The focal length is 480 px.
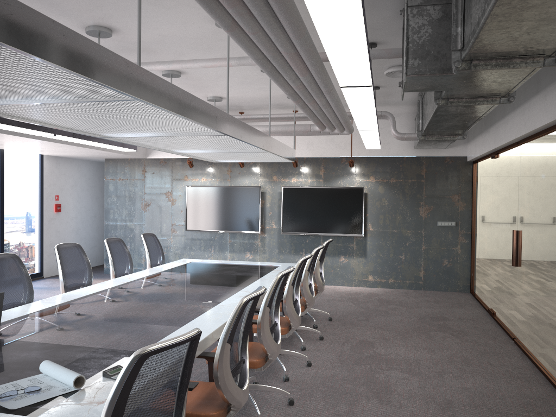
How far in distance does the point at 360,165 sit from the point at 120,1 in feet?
20.1

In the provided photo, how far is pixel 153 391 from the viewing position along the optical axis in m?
2.06

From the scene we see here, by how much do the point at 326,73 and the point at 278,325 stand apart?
226 cm

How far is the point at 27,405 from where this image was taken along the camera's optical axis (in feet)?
7.28

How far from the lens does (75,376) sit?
2.41m

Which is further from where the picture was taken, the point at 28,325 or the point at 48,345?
the point at 28,325

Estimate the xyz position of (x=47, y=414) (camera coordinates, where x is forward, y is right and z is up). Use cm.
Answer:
(213, -102, -91)

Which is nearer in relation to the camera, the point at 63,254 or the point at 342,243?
the point at 63,254

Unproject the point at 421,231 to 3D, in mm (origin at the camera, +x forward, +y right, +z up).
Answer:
(9127, 2712, -437)

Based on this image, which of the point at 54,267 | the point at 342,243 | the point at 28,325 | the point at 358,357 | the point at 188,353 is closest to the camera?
the point at 188,353

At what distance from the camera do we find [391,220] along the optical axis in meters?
9.25

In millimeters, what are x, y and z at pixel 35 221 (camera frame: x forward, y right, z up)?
(9768, -4929, -270)

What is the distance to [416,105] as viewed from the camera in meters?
8.34

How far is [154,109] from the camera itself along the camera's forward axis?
10.9 ft

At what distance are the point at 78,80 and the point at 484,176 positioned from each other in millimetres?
7068

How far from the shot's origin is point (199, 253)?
1012cm

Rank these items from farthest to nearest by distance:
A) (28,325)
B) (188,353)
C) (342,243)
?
(342,243) → (28,325) → (188,353)

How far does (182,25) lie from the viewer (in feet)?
15.0

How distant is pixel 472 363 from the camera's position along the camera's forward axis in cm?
508

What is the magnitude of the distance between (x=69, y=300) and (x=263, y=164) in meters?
5.85

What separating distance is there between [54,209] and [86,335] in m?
7.79

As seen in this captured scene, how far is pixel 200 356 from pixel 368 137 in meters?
3.47
